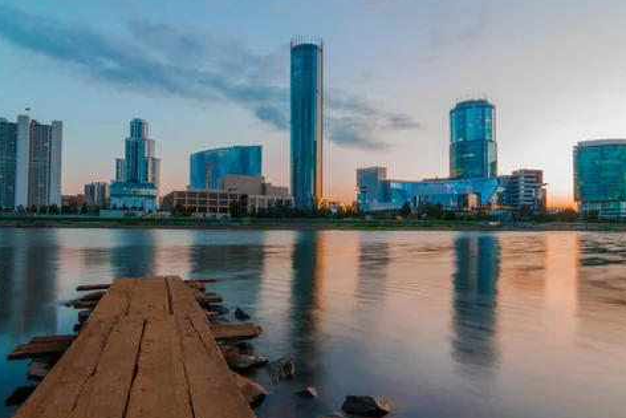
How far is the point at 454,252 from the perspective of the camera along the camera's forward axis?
1649 inches

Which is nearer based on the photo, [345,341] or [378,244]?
[345,341]

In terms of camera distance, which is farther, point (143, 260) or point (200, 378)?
point (143, 260)

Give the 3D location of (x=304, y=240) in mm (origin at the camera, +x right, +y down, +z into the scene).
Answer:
(-1445, 5047, 64604)

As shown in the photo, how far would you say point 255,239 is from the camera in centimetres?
6688

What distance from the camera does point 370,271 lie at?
1013 inches

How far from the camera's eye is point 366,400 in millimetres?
6853

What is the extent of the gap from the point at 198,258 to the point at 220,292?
643 inches

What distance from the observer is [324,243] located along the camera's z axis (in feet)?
187

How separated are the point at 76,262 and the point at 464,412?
29016 mm

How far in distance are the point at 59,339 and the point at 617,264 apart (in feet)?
122

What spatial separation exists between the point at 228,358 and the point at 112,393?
4.37m

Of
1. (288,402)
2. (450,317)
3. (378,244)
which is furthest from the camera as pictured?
(378,244)

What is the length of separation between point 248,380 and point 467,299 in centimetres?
1174

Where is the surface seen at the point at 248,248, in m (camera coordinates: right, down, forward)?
(-7.02, 4.39, 44.75)

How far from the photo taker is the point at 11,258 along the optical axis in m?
30.7

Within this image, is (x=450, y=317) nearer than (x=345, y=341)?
No

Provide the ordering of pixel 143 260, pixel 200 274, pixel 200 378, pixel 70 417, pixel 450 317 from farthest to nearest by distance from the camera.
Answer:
pixel 143 260 > pixel 200 274 > pixel 450 317 > pixel 200 378 > pixel 70 417

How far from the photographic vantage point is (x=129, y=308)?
908 cm

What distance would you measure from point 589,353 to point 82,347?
10.7 meters

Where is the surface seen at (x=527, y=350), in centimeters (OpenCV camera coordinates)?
(504, 338, 1020)

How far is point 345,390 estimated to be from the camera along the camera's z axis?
767 centimetres

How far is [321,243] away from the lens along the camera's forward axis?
5695 centimetres
